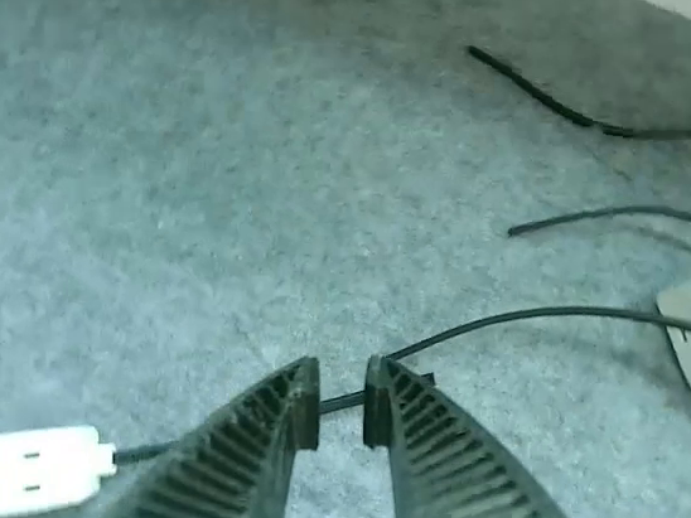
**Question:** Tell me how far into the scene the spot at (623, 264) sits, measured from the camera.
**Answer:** 261 mm

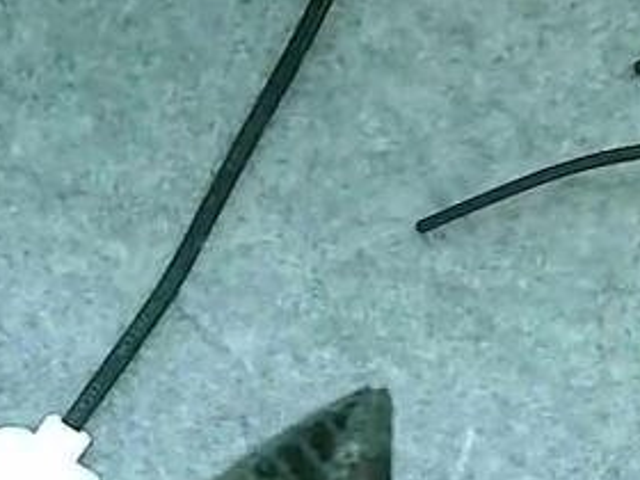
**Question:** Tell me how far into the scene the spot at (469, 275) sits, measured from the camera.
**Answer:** 260 mm

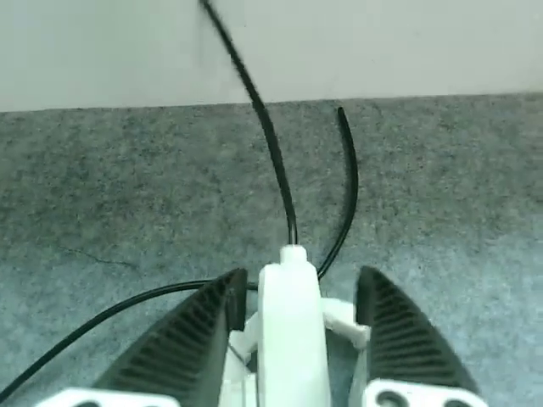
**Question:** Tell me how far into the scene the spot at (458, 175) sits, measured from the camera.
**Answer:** 222 mm

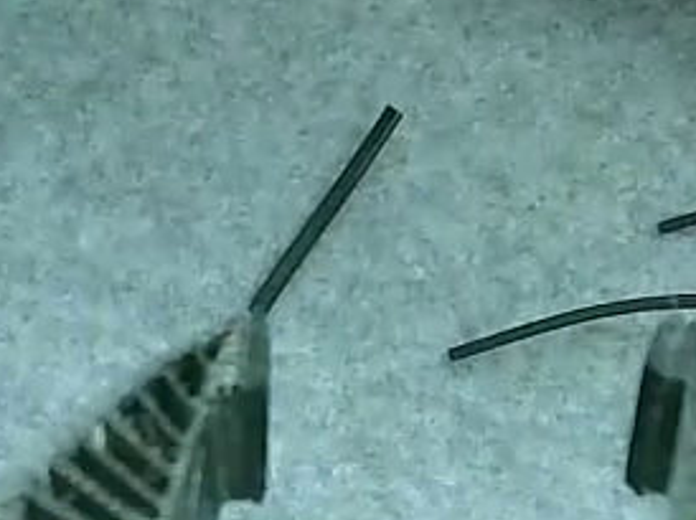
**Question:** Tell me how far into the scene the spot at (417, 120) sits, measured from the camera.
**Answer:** 328 mm

